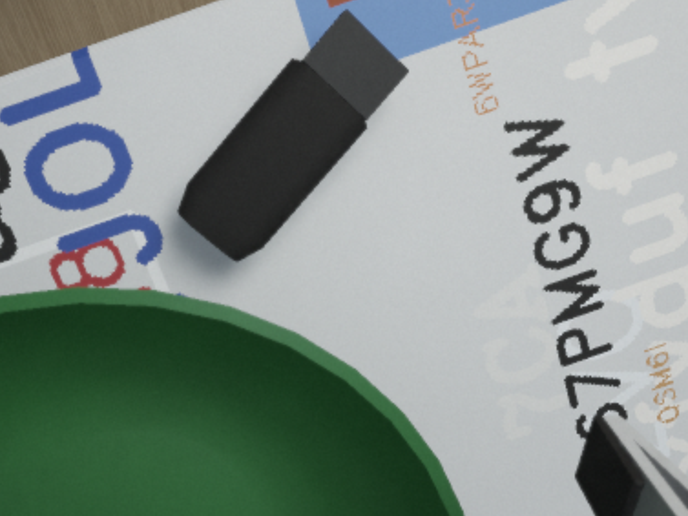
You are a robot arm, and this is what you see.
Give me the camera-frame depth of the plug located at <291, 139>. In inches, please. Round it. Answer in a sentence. The scene depth at the plug located at <291, 139> is 5 inches.
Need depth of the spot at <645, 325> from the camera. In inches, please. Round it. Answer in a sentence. The spot at <645, 325> is at a depth of 7 inches.
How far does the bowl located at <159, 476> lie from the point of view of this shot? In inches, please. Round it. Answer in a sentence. The camera sees the bowl located at <159, 476> at a depth of 6 inches.
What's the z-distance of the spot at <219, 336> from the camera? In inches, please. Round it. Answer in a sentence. From where the picture was taken, the spot at <219, 336> is about 5 inches away.
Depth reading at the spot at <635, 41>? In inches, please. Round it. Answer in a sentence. The depth of the spot at <635, 41> is 6 inches.
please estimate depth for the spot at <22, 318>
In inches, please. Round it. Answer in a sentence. In camera coordinates, the spot at <22, 318> has a depth of 5 inches.
